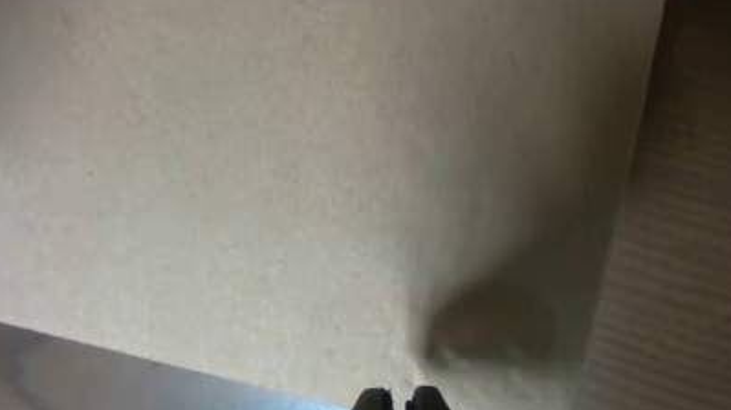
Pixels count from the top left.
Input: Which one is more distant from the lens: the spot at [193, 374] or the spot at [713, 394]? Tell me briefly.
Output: The spot at [193, 374] is farther.
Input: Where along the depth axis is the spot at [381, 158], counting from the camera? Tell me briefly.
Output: Roughly 10.1 centimetres.
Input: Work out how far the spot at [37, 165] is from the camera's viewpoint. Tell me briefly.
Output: Close to 12.0 centimetres.
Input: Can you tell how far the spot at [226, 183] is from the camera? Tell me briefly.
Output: Roughly 11.0 centimetres from the viewpoint.
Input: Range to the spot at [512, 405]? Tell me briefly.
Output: Close to 10.3 centimetres.
